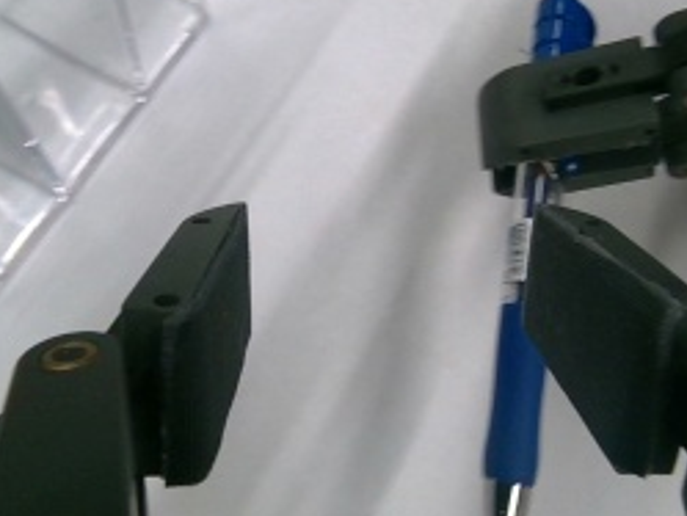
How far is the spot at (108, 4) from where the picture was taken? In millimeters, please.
about 204 millimeters
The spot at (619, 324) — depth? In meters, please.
about 0.081 meters
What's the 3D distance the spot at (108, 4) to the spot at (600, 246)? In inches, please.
about 7.4 inches
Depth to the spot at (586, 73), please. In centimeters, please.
about 13.6 centimeters
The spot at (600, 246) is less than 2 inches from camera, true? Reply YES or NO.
NO
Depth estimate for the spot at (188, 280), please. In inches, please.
about 3.2 inches
